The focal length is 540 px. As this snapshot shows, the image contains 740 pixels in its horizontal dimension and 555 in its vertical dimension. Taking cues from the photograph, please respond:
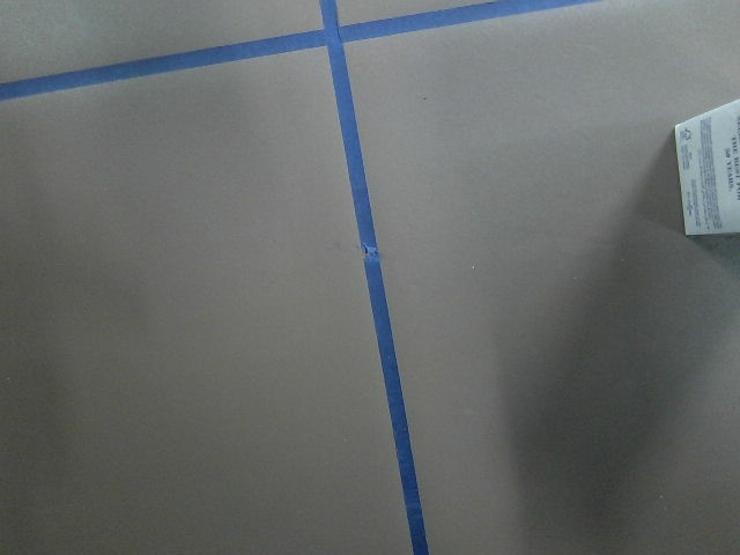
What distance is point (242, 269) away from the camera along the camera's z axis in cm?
33.7

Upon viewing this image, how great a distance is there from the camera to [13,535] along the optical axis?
0.343m

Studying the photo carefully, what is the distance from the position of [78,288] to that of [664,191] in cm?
37.3

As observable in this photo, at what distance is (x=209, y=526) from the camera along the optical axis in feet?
1.133

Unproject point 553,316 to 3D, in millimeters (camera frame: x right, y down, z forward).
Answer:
(116, 23, 342)

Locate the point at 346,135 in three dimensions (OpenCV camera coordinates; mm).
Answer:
(-15, -90, 334)

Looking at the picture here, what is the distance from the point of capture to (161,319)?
0.338m

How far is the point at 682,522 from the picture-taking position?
1.152 feet

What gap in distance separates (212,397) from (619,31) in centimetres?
34.2

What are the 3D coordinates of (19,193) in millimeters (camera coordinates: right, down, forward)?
(-218, -54, 332)

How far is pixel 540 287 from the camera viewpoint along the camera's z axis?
1.118 ft

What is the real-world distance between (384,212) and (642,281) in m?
0.170

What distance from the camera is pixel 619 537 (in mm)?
351

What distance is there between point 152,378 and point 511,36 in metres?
0.310

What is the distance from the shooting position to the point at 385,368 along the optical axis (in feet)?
1.122

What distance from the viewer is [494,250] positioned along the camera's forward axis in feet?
1.112

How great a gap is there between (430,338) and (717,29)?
26.3cm

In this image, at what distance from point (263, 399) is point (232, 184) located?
0.137 metres
